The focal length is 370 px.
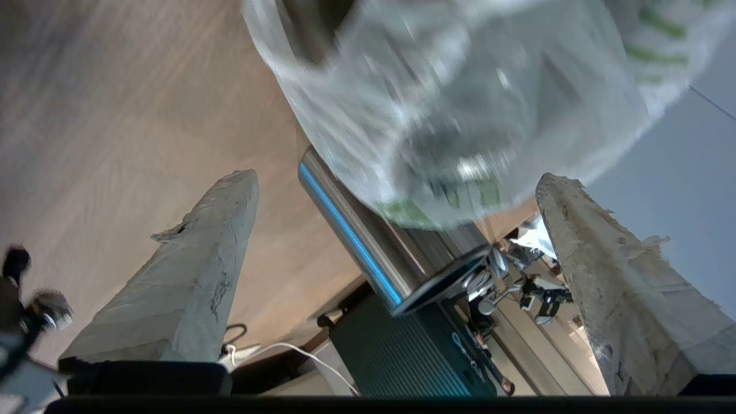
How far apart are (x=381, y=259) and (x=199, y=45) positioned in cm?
39.1

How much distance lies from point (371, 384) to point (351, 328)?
0.761ft

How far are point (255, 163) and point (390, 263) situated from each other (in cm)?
26.9

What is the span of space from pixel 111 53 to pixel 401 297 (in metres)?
0.473

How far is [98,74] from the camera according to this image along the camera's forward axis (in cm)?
35.2

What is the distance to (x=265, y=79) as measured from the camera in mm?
466

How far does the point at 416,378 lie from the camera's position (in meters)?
1.400

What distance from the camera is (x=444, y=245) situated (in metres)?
0.573

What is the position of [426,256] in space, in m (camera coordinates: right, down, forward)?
(0.090, 0.072, 0.580)

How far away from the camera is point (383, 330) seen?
4.911 feet

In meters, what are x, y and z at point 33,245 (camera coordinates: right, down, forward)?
(-0.435, 0.046, 0.480)

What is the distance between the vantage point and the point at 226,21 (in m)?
0.381

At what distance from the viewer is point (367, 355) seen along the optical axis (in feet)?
4.940

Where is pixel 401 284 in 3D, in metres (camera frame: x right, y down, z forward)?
(0.052, 0.117, 0.587)

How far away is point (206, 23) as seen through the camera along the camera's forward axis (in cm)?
37.1

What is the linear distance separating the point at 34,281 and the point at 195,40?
0.441 m

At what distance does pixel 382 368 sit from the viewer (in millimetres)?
1465

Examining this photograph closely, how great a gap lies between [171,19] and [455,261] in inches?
18.21
